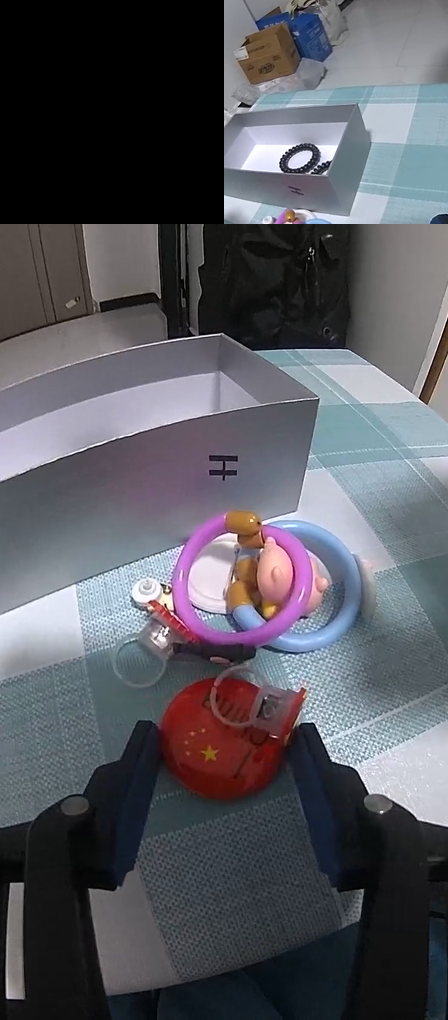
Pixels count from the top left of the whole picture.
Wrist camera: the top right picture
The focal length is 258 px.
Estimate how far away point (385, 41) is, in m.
1.464
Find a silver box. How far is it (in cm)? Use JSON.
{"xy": [274, 181], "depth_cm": 23.9}
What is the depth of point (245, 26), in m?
1.318
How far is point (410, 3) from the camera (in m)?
1.855
